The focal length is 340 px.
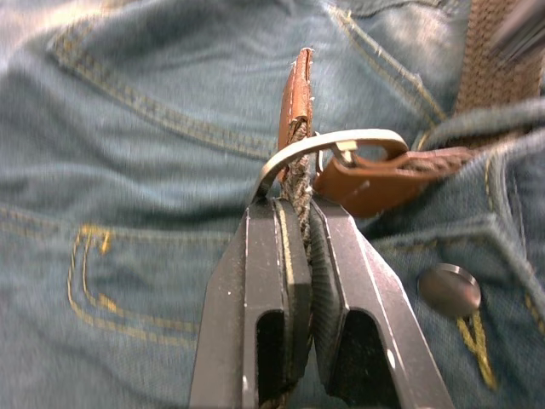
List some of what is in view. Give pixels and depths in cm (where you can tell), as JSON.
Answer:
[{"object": "braided belt", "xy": [300, 175], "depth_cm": 8.4}, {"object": "silver buckle", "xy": [336, 147], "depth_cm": 8.1}, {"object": "waistband button", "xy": [449, 289]}]

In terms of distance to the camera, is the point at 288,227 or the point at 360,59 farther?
the point at 360,59

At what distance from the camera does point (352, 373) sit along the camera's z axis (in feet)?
0.202

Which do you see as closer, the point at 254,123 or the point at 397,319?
the point at 397,319

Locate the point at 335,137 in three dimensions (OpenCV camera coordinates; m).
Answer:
(0.014, -0.015, 0.076)

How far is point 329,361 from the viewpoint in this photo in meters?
0.063

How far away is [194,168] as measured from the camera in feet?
0.540

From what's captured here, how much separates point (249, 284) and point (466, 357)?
0.062 m

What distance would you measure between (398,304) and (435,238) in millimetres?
41

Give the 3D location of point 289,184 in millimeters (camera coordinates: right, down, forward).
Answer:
(4, -5, 85)

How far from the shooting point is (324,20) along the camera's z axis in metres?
0.207

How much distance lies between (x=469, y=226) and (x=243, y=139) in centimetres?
11.7

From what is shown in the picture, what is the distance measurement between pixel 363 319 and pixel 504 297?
4.6cm

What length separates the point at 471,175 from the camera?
0.289 feet

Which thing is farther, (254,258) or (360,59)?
(360,59)

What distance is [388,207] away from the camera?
97 millimetres

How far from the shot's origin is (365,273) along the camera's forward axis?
2.49 inches

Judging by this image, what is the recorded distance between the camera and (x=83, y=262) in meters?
0.134
